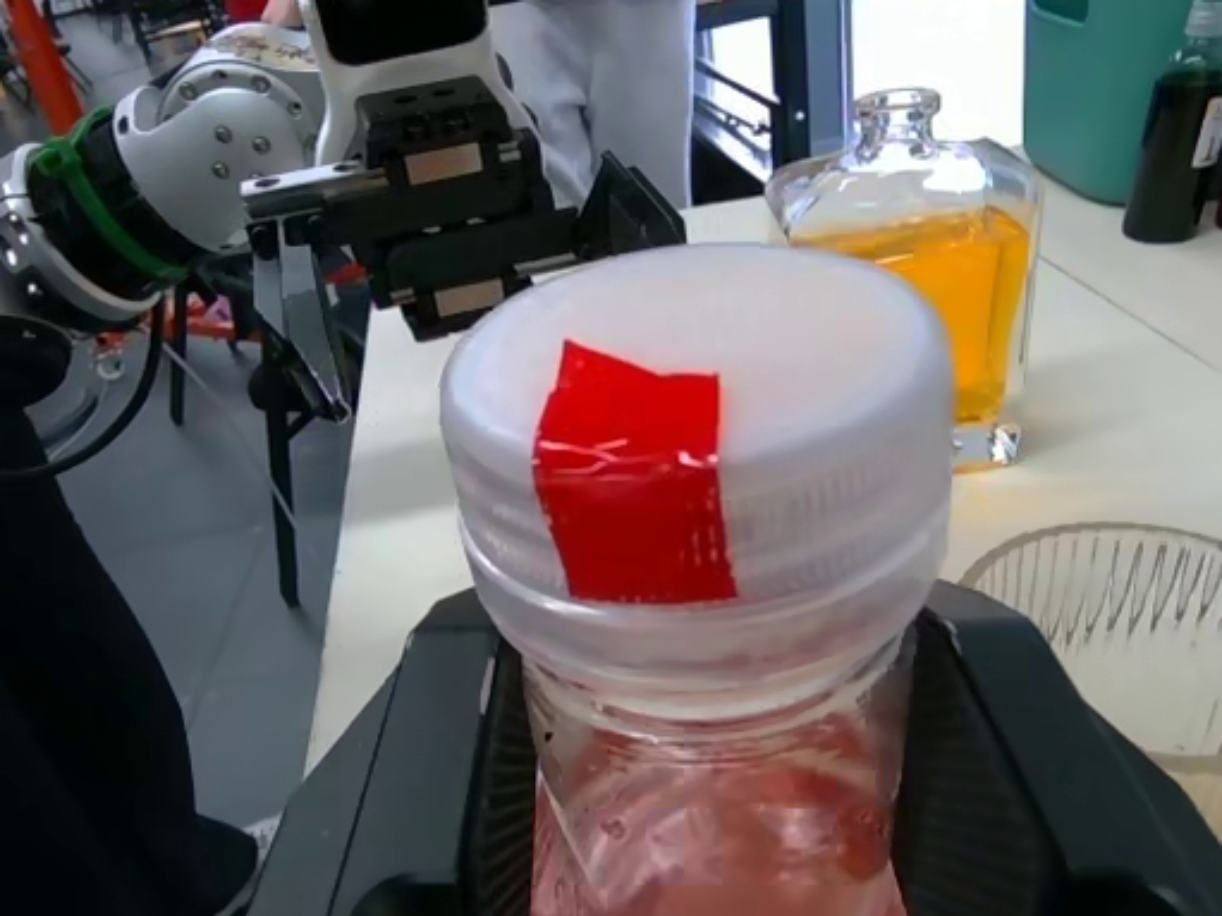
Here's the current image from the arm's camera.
* **the white cap seen at (692, 460) depth from viewpoint:** 0.06m
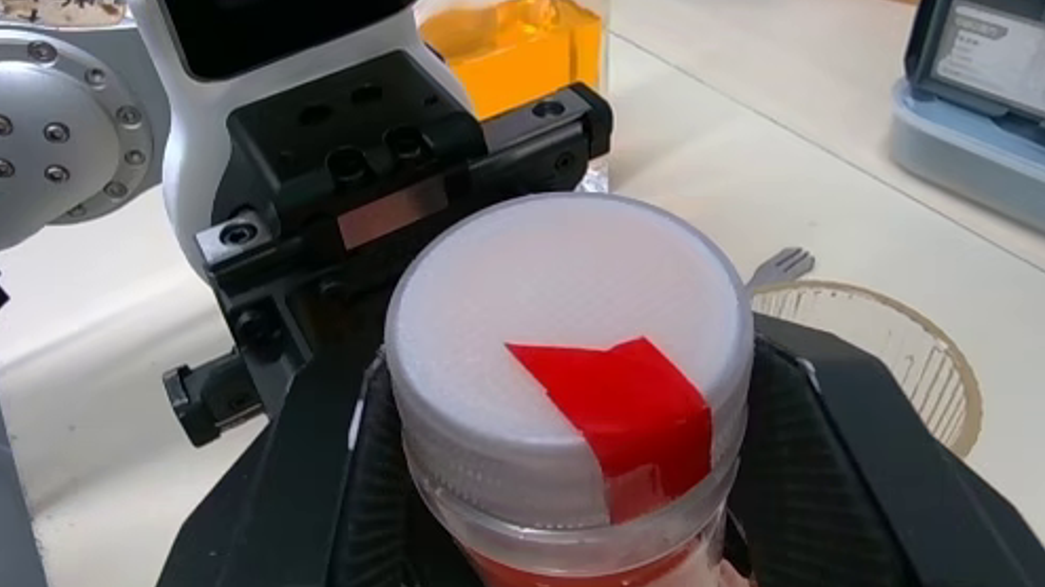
* **the white cap seen at (568, 349) depth from viewpoint:** 0.08m
